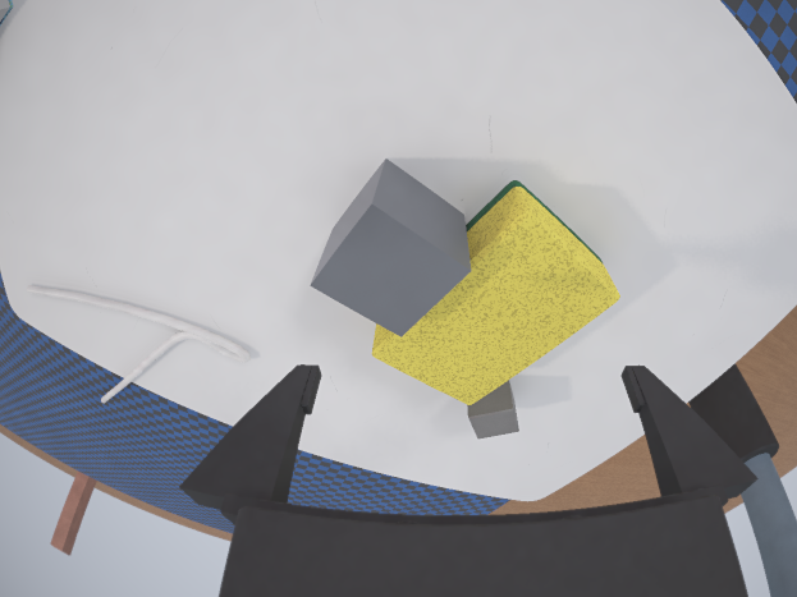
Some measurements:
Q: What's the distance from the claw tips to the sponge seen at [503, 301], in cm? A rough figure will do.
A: 6cm.
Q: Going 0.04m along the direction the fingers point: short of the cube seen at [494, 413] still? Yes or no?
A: Yes.
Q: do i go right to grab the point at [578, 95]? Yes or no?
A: Yes.
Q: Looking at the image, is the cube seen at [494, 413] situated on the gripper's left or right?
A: Right.
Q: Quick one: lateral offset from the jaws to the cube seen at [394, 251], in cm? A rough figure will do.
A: Left: 3cm.
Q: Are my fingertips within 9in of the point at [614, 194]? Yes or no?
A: Yes.
